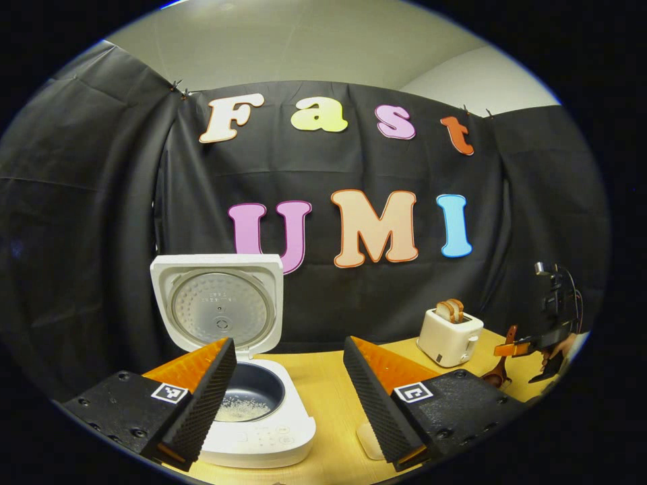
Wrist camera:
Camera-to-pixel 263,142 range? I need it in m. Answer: 0.723 meters
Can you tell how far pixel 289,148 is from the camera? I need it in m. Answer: 0.724 meters
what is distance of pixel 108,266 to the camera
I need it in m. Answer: 0.387 meters
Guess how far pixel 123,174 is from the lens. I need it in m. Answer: 0.433 meters
